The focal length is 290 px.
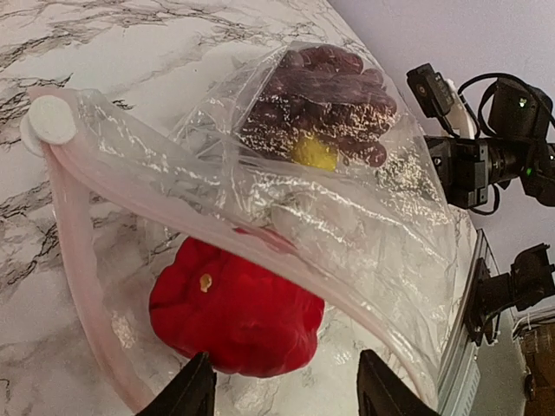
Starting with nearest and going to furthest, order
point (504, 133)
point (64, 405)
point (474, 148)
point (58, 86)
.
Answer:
point (64, 405) < point (58, 86) < point (474, 148) < point (504, 133)

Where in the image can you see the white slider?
(49, 120)

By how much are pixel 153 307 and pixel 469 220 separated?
2.073ft

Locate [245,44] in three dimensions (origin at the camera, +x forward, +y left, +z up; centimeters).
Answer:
(29.7, 4.3, 19.4)

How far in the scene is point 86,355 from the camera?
11.6 centimetres

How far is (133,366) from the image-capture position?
12.9cm

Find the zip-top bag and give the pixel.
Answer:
(347, 217)

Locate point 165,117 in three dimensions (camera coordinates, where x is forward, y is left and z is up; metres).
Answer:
(0.200, 0.088, 0.072)

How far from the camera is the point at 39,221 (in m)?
0.124

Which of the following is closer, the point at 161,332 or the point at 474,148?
the point at 161,332

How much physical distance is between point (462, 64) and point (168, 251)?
0.646 metres

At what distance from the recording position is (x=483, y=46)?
438 mm

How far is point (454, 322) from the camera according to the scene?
352 mm

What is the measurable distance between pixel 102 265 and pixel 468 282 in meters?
0.525

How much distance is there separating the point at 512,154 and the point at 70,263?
416mm

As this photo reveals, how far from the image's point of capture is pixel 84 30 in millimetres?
177

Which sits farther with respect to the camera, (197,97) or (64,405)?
(197,97)

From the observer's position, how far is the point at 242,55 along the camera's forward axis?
283 millimetres

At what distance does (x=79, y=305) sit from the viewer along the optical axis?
0.124 metres
